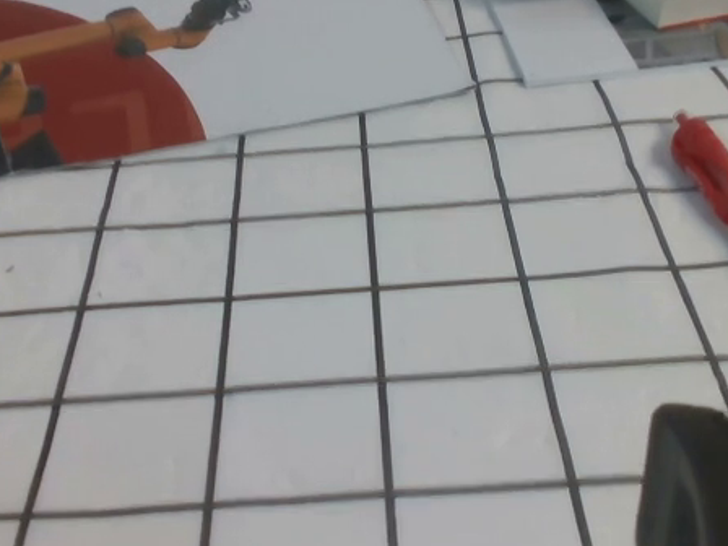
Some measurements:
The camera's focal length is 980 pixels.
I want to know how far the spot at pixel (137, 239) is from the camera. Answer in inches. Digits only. 13.5
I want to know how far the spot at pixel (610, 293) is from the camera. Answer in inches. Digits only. 12.5
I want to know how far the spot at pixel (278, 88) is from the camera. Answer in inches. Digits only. 16.2
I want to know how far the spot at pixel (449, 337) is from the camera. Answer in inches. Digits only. 12.0
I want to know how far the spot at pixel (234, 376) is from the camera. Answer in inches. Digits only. 11.6
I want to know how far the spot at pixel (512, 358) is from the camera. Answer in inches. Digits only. 11.7
